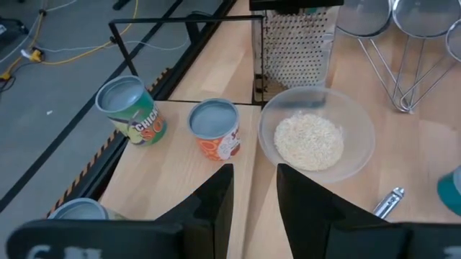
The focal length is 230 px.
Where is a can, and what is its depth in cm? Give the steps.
Location: (124, 101)
Endpoints: (108, 82), (161, 137)
Span in pixels = sqrt((161 - 108)^2 + (137 - 82)^2) = 76 px
Physical span ≈ 10.3 cm
Depth = focal length * physical span / span in pixels = 230 * 10.3 / 76 = 31.2 cm
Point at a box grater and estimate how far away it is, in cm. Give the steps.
Location: (293, 42)
Endpoints: (253, 50), (330, 50)
Span in pixels = 330 - 253 = 77 px
Physical span ≈ 10.7 cm
Depth = focal length * physical span / span in pixels = 230 * 10.7 / 77 = 32.0 cm
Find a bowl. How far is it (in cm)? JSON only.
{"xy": [320, 101], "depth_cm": 37.7}
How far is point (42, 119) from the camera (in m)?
1.79
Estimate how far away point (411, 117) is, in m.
0.37
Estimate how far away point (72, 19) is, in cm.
271.7
